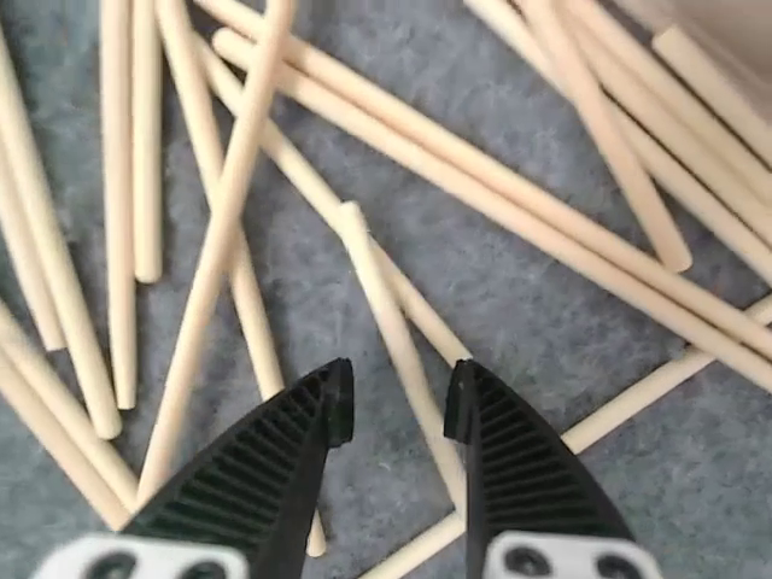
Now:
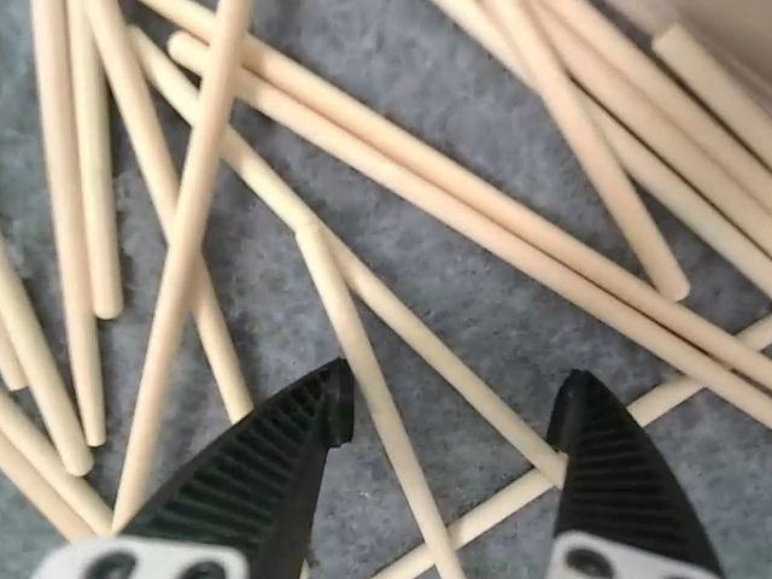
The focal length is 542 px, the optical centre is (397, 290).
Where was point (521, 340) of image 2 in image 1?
[534, 314]
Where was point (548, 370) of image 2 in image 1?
[559, 344]
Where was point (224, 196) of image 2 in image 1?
[262, 173]
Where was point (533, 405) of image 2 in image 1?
[546, 377]
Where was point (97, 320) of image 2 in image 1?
[136, 283]
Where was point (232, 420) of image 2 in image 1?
[260, 385]
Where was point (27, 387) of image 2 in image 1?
[64, 349]
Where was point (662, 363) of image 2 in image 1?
[666, 339]
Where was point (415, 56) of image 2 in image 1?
[441, 48]
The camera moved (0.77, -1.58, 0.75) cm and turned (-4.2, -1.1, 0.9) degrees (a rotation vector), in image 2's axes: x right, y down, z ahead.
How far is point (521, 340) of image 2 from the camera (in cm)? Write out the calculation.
In image 1: (534, 314)
Lens distortion: small
Without the rotation = (534, 314) rotated by (4.2, 1.1, -0.9) degrees = (545, 272)
Parallax in y = 272 - 340 = -68 px
Pixels from centre = 272 - 290 = -18 px
Depth = (focal length * move down - pixels from centre * move ahead) / parallax = (542 * (-1.58) - (-18) * 0.75) / (-68) = (-856.36 - (-13.5)) / (-68) = -842.86 / (-68) = 12.4 cm
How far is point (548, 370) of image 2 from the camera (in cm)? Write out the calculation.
In image 1: (559, 344)
Lens distortion: small
Without the rotation = (559, 344) rotated by (4.2, 1.1, -0.9) degrees = (570, 302)
Parallax in y = 302 - 370 = -68 px
Pixels from centre = 302 - 290 = 12 px
Depth = (focal length * move down - pixels from centre * move ahead) / parallax = (542 * (-1.58) - 12 * 0.75) / (-68) = (-856.36 - 9) / (-68) = -865.36 / (-68) = 12.7 cm
